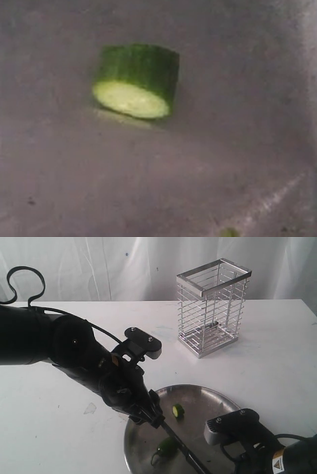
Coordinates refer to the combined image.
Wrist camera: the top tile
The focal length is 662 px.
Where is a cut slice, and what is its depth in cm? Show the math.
Pixel: (135, 80)
Opposite edges: (96, 72), (176, 88)
Apparent span = √((176 − 96)² + (88 − 72)²) = 82 px
Actual span ≈ 2.1 cm
Depth = focal length × actual span ÷ apparent span = 662 × 2.1 ÷ 82 = 17.0 cm
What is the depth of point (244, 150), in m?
0.196
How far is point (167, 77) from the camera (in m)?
0.171
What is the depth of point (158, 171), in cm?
19.3
